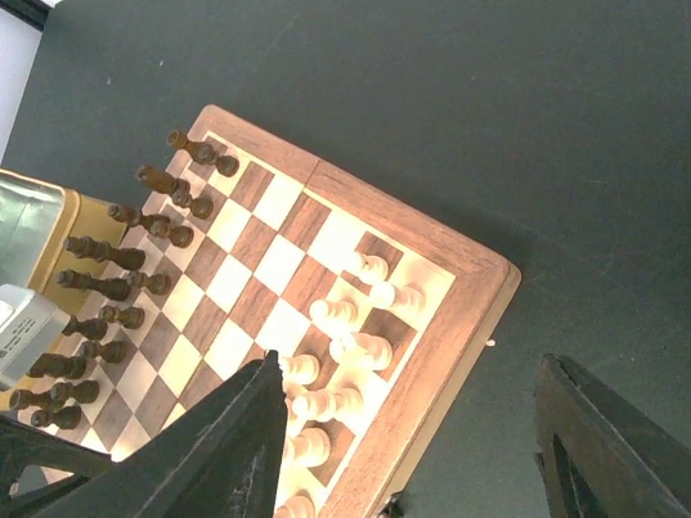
In the wrist view, the vertical jog that puts the tool tip in line with the pale pawn at pixel (x=310, y=447) is 143 mm down.
Along where the gripper points, the separation between its tips and the small cream wooden pawn at pixel (x=369, y=267) is 153 mm.
The board at pixel (x=267, y=255) lies at roughly 319 mm from the camera.
Seen from the wrist camera, the small cream wooden pawn at pixel (x=369, y=267) is offset from the fingertips by 19 mm to the left.
Seen from the wrist camera, the board at pixel (x=267, y=255) is offset from the fingertips by 87 mm to the left.
With the gripper as reference, the pale pawn at pixel (x=310, y=447) sits to the left.
